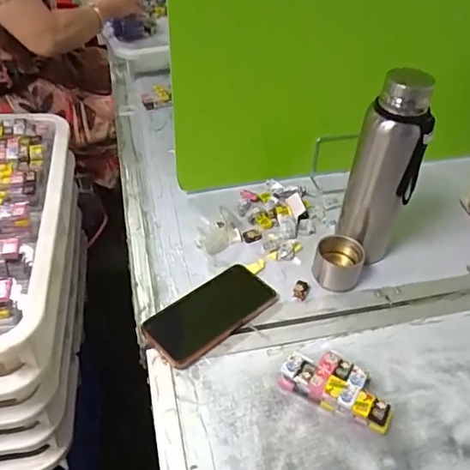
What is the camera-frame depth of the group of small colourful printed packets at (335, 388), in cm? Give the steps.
Edges: (282, 363), (391, 416)
Physical span across the view ≈ 13.3 cm
Span in pixels = √((391 − 282)² + (416 − 363)²) = 121 px
Focal length ≈ 490 px
Distance = focal length × physical span / span in pixels = 490 × 13.3 / 121 = 53.9 cm
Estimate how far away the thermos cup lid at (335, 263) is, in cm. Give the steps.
Edges: (338, 235), (338, 292)
Physical span across the view ≈ 7.7 cm
Span in pixels = 292 − 235 = 57 px
Distance = focal length × physical span / span in pixels = 490 × 7.7 / 57 = 66.2 cm
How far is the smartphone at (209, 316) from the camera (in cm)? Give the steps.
Edges: (156, 350), (257, 276)
Physical span across the view ≈ 15.6 cm
Span in pixels = √((257 − 156)² + (350 − 276)²) = 125 px
Distance = focal length × physical span / span in pixels = 490 × 15.6 / 125 = 61.2 cm
